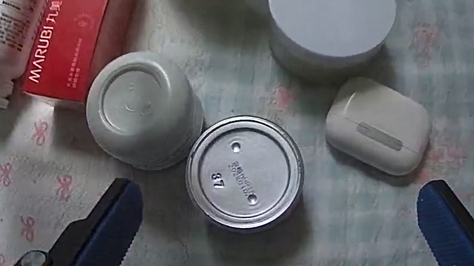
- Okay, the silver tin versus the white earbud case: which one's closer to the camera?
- the silver tin
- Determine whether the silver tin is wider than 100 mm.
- no
